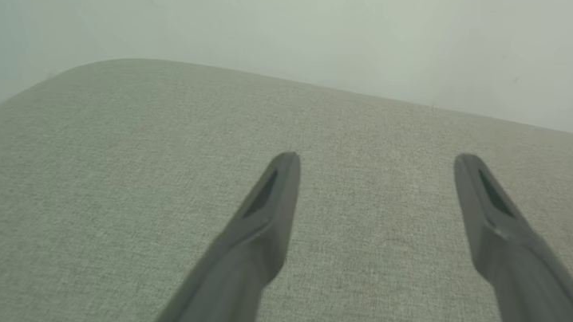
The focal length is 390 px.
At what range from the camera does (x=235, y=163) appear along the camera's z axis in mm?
307

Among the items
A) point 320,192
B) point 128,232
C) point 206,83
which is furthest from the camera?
point 206,83

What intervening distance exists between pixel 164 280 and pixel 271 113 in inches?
7.72

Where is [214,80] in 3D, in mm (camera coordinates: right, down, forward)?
(-76, -88, 443)

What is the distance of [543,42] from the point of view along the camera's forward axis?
0.529m

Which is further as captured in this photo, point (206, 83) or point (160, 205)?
point (206, 83)

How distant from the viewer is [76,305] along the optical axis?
215mm

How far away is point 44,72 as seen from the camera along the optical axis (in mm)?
750

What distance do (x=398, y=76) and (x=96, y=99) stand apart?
0.425 meters

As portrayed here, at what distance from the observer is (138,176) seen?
0.296 meters

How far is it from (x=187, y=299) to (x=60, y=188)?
251mm

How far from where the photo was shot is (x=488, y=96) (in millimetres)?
592

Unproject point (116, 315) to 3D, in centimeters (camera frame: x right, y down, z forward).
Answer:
(-8.3, 7.7, 21.0)

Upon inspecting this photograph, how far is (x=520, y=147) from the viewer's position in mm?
358

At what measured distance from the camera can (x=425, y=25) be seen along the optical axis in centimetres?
56.0

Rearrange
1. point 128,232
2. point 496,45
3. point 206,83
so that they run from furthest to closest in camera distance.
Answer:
point 496,45
point 206,83
point 128,232

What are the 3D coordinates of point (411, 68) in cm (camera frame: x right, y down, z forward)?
(20.2, -15.0, 60.0)

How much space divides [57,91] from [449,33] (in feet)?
1.665

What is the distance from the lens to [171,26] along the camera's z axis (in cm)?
65.3

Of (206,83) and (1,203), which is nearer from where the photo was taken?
(1,203)

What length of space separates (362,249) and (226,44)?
0.497m

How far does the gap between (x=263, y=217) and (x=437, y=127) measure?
1.100ft

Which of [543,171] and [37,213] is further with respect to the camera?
[543,171]
